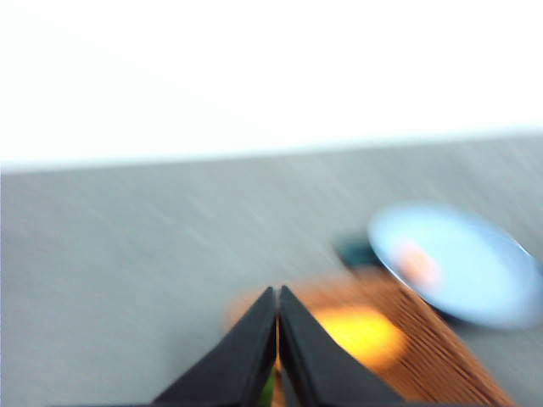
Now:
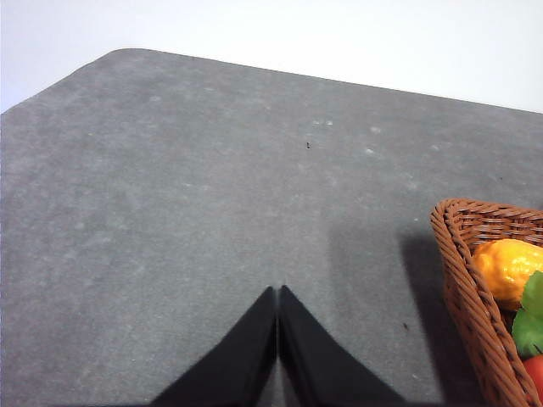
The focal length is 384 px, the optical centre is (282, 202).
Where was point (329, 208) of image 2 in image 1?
[165, 316]
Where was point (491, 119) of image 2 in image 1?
[302, 163]
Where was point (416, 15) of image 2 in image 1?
[217, 91]
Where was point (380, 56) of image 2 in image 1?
[198, 128]
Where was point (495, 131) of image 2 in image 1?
[305, 177]
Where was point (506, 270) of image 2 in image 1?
hidden
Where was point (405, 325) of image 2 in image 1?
out of view
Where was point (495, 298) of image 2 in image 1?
hidden
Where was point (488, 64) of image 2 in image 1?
[289, 117]
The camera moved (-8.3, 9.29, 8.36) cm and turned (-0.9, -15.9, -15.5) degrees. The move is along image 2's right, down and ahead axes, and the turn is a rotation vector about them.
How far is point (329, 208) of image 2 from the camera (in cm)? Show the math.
In image 1: (165, 316)
Lens distortion: small
Corrected for the turn = (165, 316) rotated by (0.9, 15.9, 15.5) degrees = (250, 284)
Parallax in x = 250 - 329 = -79 px
Pixels from centre = 250 - 282 = -32 px
Depth = (focal length * move right - pixels from centre * move ahead) / parallax = (384 * (-8.3) - (-32) * 8.36) / (-79) = (-3187.2 - (-267.52)) / (-79) = -2919.68 / (-79) = 37.0 cm
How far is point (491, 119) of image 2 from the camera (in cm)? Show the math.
In image 1: (302, 163)
Lens distortion: small
Corrected for the turn = (302, 163) rotated by (0.9, 15.9, 15.5) degrees = (424, 177)
Parallax in x = 424 - 491 = -67 px
Pixels from centre = 424 - 282 = 142 px
Depth = (focal length * move right - pixels from centre * move ahead) / parallax = (384 * (-8.3) - 142 * 8.36) / (-67) = (-3187.2 - 1187.12) / (-67) = -4374.32 / (-67) = 65.3 cm
